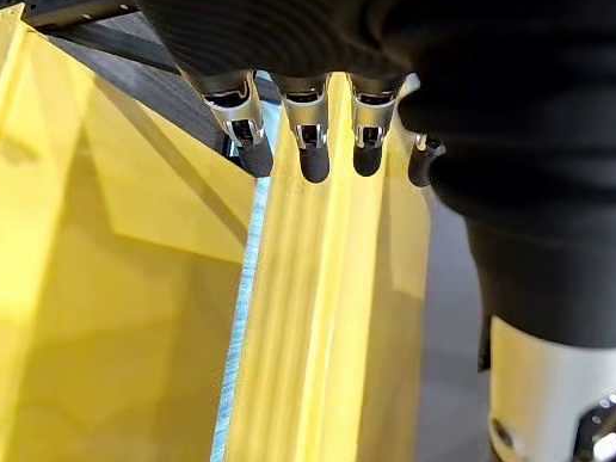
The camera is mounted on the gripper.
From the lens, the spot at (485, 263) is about 6.5cm away.
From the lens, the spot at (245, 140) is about 13.5cm away.
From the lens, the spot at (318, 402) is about 16.8cm away.
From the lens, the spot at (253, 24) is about 7.2cm away.
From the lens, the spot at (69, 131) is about 42.7cm away.
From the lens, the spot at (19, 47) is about 36.7cm away.
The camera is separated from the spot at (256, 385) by 16.7cm.
